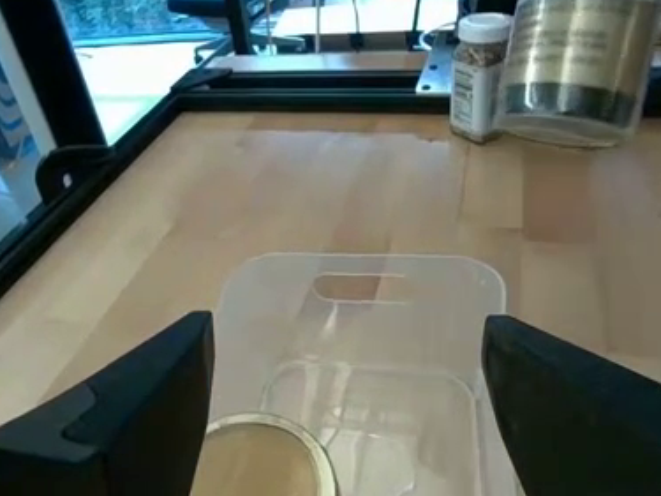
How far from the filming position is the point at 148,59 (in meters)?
3.417

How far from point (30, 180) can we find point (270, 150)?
7.798ft

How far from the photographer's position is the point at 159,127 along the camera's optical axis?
639mm

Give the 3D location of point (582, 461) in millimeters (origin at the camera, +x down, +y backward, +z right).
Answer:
(28, -78, 33)

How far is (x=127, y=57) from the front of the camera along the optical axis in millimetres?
3452

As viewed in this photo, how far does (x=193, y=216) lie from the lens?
1.635 feet

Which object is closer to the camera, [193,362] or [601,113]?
[193,362]

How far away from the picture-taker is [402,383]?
1.110 feet

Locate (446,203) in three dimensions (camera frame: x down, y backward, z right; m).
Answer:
(-0.036, -0.475, 0.093)

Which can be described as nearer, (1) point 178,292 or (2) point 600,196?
(1) point 178,292

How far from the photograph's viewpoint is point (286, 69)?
0.692 m

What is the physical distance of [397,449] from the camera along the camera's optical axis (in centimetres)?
30.5

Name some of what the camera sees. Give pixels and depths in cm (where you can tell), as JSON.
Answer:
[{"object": "tan spice jar", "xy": [575, 23], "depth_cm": 24.2}, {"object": "clear tray", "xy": [363, 299]}]

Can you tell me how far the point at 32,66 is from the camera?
4.049ft

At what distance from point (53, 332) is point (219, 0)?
2421 mm

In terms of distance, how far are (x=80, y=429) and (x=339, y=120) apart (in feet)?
1.881

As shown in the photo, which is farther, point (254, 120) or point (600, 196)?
point (254, 120)

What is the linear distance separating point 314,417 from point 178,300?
14.5cm
